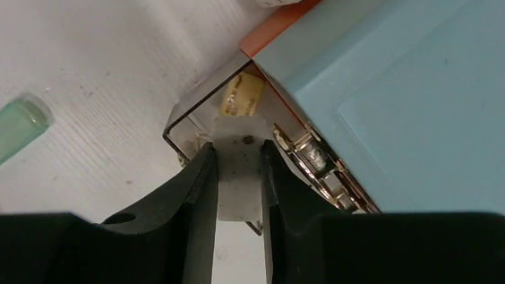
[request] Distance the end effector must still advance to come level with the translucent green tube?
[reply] 5.3 cm forward.
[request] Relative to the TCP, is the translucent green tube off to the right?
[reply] Nope
